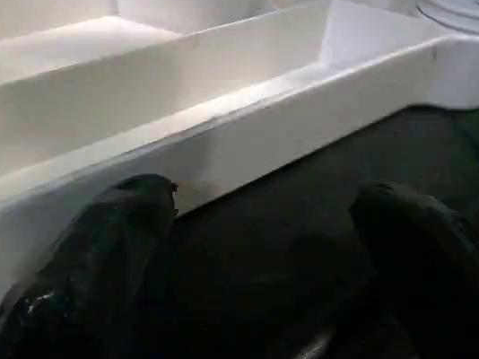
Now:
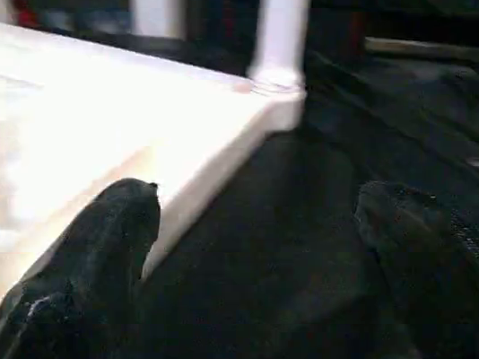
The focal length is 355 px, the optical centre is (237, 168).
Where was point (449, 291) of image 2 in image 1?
on the gripper
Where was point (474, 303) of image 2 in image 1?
on the gripper
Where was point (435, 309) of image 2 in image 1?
on the gripper
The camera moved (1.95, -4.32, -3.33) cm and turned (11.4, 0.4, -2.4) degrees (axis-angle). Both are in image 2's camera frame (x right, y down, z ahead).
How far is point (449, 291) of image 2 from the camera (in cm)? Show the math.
Match in image 1: it moves with the camera, so can't triangulate
Depth ≈ 7.9 cm
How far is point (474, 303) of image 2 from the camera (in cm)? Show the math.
Match in image 1: it moves with the camera, so can't triangulate
Depth ≈ 7.2 cm
